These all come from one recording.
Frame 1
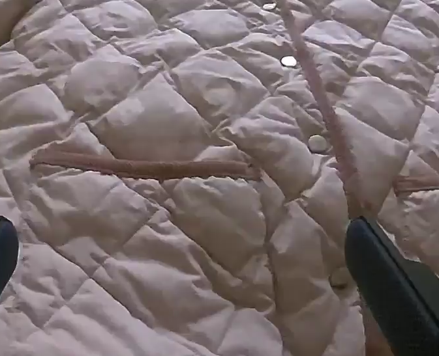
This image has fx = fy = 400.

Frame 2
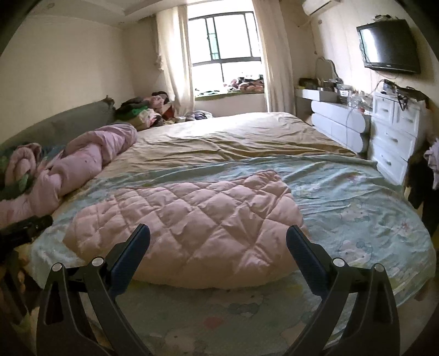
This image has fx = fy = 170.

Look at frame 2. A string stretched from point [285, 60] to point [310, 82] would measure 22.5 inches.
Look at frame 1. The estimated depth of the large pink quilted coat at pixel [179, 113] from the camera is 10.9 inches.
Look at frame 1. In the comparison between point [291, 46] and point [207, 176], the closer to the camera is point [207, 176].
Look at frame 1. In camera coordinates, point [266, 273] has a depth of 9.2 inches.
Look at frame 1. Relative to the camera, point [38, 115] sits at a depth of 10.1 inches.
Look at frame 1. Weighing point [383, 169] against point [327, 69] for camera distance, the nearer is point [383, 169].
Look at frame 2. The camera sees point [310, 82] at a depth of 86.0 inches.
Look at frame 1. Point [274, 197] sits 10.0 inches from the camera.
